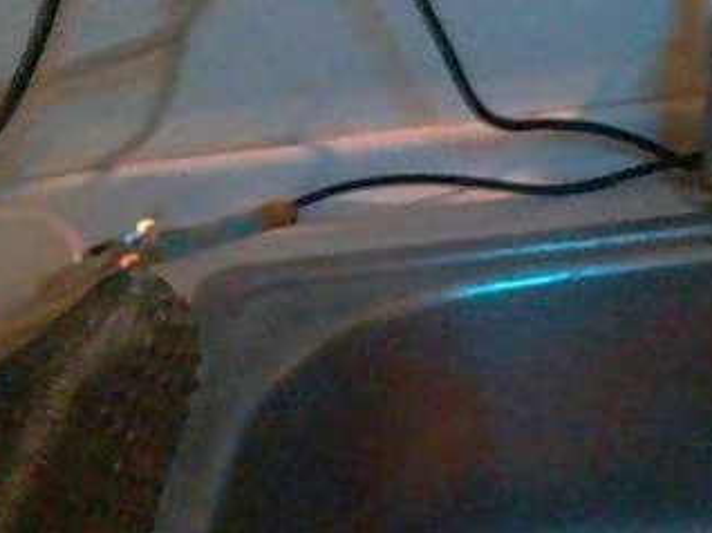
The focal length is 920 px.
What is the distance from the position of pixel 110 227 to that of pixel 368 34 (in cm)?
16.6

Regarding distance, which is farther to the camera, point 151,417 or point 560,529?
point 560,529

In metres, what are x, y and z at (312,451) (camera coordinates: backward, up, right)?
(-0.365, -0.074, -0.017)

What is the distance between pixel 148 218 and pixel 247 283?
0.087 meters

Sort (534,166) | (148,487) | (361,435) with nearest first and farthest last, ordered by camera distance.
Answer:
(148,487) < (361,435) < (534,166)

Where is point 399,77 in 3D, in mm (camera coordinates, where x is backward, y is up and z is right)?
(-453, 94, 22)

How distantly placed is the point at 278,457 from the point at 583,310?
0.152 m

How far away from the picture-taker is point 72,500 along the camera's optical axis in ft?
0.240

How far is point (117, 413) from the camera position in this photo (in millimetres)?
82

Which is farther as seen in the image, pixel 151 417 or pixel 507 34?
pixel 507 34

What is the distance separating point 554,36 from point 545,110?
0.127 feet

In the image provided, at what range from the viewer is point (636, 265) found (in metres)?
0.398

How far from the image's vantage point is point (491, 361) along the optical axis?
16.03 inches

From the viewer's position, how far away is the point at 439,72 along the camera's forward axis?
0.450 metres

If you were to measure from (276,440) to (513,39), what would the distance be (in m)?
0.227

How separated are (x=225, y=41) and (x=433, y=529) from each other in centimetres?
25.2

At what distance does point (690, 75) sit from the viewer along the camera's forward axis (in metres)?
0.449

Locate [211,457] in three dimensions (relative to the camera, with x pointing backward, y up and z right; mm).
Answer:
(-318, -66, -49)

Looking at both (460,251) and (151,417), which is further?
(460,251)

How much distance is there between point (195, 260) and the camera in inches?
17.71

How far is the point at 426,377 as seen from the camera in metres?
0.401

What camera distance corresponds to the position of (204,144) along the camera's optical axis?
475 mm

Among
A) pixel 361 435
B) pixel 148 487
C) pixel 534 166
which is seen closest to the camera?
pixel 148 487
